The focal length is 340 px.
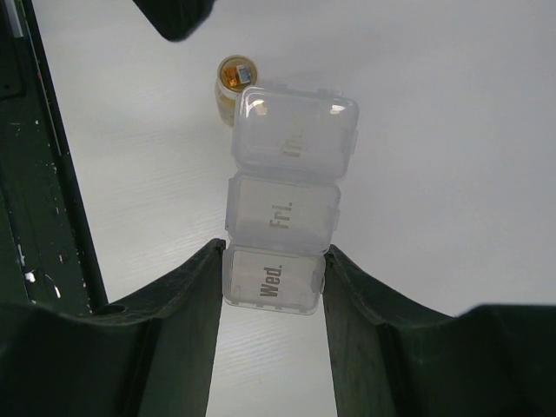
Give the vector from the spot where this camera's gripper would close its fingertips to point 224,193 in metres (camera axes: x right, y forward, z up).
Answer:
(-0.062, 0.257, 0.036)

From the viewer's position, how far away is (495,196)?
44.2 centimetres

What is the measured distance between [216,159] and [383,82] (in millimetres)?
236

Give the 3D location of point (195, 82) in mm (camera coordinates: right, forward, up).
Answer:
(-101, 411, 153)

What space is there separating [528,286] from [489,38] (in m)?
0.335

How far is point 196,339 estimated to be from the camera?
0.100m

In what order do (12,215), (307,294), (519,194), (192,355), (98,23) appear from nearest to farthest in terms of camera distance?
(192,355) → (307,294) → (12,215) → (98,23) → (519,194)

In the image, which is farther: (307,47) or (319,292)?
(307,47)

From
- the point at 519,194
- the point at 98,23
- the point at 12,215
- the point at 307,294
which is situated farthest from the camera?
the point at 519,194

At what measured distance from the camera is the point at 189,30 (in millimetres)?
65

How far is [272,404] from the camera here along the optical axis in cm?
39.5

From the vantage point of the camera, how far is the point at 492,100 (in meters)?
0.451

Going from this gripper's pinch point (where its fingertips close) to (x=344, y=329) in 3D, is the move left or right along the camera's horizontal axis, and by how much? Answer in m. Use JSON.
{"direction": "right", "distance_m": 0.020}

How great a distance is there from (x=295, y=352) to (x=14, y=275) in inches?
12.95

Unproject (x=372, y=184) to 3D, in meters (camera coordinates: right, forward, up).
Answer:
(0.116, 0.426, 0.029)

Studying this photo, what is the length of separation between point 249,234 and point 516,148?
1.543 ft

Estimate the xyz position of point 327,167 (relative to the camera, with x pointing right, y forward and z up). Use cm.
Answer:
(1.7, 11.6, 1.4)

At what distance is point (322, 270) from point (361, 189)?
1.020 feet

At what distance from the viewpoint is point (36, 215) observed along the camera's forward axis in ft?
1.251

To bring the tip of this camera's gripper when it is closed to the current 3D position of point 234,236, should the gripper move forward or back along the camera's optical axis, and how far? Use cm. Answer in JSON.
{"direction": "back", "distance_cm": 2.3}

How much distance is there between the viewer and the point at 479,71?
0.452m

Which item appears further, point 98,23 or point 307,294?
point 98,23

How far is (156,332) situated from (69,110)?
0.416 meters

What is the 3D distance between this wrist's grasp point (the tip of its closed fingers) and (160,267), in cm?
28.3

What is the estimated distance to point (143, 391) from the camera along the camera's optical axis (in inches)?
2.69

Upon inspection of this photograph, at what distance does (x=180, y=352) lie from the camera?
0.085m

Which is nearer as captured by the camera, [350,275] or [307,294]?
[350,275]
